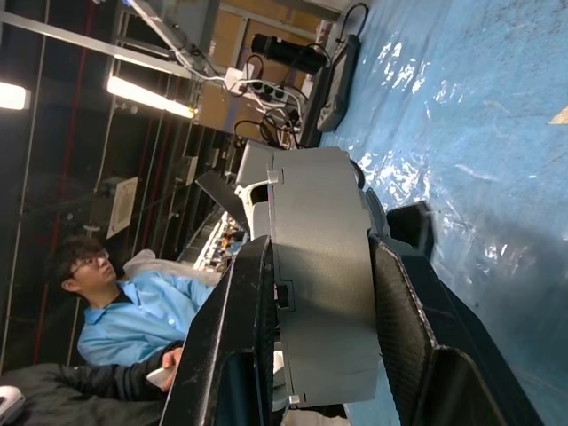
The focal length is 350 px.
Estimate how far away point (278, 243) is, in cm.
9.1
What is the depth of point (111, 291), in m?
1.055
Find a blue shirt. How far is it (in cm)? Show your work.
Pixel: (122, 333)
Edge pixels: (126, 281), (160, 349)
Span in pixels = sqrt((160 - 126)^2 + (349 - 281)^2) = 76 px
True span: about 22.6 cm
Depth = focal length * true span / span in pixels = 350 * 22.6 / 76 = 104.1 cm
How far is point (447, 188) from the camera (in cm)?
24.6
